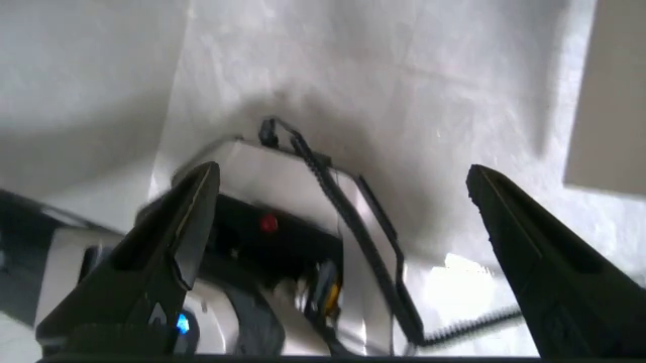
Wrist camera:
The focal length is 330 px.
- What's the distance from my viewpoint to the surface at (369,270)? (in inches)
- 19.5 inches.
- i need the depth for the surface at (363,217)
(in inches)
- 19.7 inches.
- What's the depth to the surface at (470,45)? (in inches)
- 25.7 inches.
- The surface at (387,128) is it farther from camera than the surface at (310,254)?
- Yes.
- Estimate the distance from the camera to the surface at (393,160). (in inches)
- 28.0 inches.
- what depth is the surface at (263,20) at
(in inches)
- 30.5 inches.
